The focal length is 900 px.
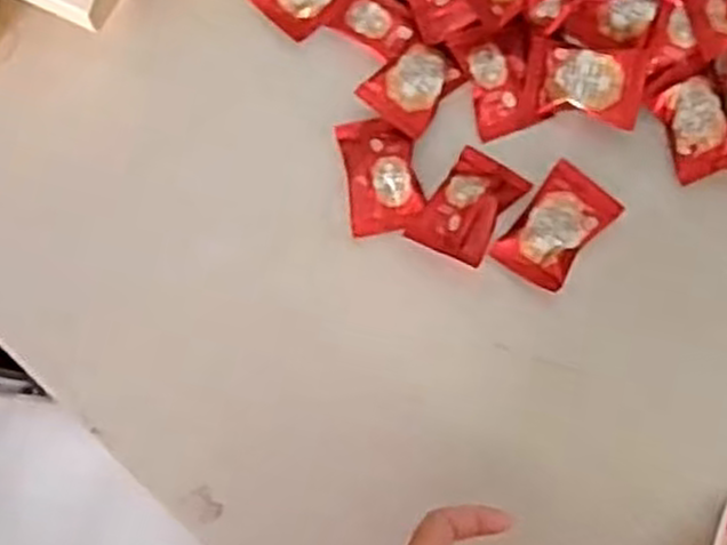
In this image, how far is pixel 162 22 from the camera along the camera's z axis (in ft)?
2.119

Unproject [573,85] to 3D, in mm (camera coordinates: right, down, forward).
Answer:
(141, -125, 577)

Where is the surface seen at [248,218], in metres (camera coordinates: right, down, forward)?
(-0.075, -0.038, 0.618)

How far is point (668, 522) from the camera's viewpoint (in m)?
0.532

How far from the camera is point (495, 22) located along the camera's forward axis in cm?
58.3

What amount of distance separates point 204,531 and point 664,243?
0.342m

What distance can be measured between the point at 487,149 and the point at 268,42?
17.5 centimetres

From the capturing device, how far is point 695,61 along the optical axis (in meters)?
0.564

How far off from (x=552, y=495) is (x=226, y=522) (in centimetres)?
20.2

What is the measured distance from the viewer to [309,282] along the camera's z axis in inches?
23.96

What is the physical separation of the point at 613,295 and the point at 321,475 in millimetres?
217

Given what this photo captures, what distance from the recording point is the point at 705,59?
558mm

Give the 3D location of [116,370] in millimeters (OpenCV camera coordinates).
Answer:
(-157, 62, 609)

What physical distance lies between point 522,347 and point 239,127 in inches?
9.66

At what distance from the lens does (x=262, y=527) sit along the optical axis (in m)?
0.574

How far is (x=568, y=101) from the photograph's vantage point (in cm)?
58.2

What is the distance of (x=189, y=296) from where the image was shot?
614mm
